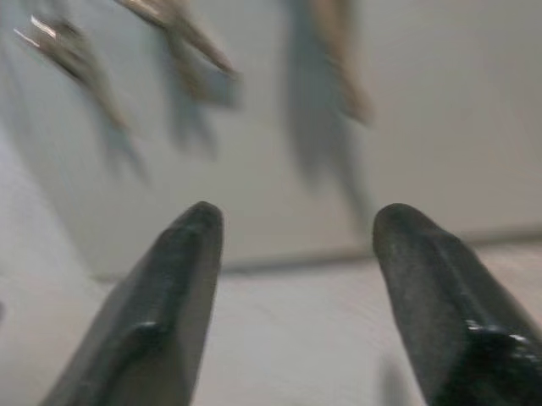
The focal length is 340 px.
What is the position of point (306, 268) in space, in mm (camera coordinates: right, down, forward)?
(17, 33, 165)

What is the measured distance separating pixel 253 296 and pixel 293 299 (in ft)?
0.080

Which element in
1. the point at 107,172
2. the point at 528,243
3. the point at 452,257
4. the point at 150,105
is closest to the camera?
the point at 452,257

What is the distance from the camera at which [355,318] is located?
16.6 cm

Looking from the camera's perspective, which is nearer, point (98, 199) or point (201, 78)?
point (201, 78)

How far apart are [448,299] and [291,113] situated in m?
0.089

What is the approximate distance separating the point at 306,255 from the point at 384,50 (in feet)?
0.304

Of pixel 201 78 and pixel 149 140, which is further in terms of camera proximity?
pixel 149 140

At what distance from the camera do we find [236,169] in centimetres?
15.4

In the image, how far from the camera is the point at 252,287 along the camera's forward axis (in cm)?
18.8

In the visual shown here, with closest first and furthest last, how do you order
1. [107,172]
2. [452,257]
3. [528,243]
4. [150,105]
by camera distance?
[452,257], [528,243], [150,105], [107,172]

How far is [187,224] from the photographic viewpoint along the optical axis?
0.080 m

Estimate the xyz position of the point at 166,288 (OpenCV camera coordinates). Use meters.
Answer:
(-0.018, 0.016, 0.061)

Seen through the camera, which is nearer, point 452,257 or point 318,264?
point 452,257

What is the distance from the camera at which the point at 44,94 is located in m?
0.188

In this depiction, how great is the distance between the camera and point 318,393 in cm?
20.2

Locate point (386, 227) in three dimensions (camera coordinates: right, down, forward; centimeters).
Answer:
(3.2, 0.8, 9.4)

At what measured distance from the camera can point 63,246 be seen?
254 mm

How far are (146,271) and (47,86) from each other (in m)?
0.169

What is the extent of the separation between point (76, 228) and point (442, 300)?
0.237m

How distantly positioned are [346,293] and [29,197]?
0.229 m

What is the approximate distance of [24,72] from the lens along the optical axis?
7.36 inches

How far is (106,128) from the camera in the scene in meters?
0.179
